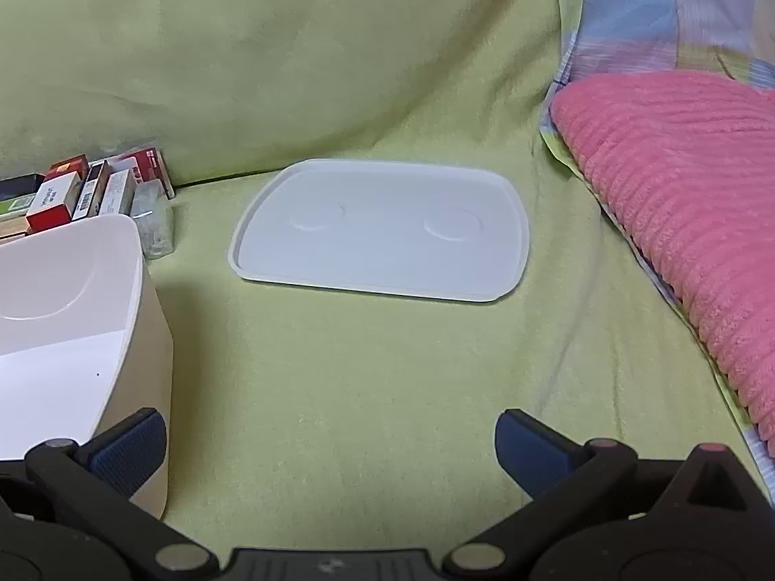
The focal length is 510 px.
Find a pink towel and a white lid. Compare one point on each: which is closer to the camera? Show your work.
Pink towel: pixel (760, 216), depth: about 33.3 cm
White lid: pixel (350, 224), depth: about 51.1 cm
Compare the depths: 33.3 < 51.1
Answer: pink towel
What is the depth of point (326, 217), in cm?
52.4
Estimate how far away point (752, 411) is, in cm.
27.4
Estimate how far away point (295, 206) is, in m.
0.55
